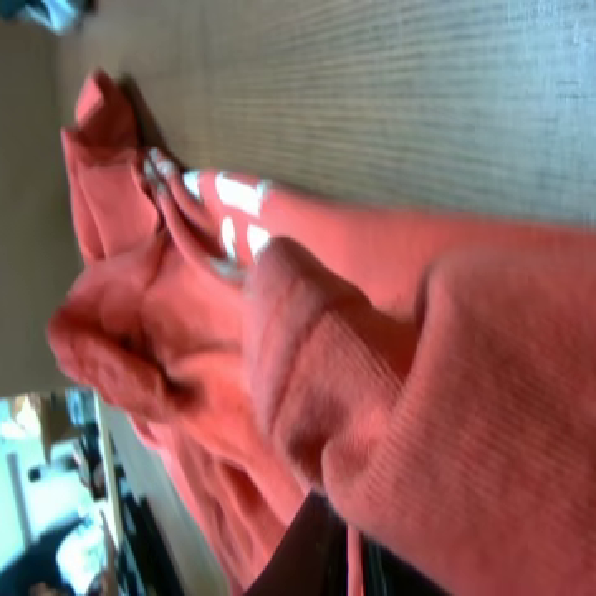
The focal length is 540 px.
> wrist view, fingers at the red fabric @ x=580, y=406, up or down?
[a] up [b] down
a
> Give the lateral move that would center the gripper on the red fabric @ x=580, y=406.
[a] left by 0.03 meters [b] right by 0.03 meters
b
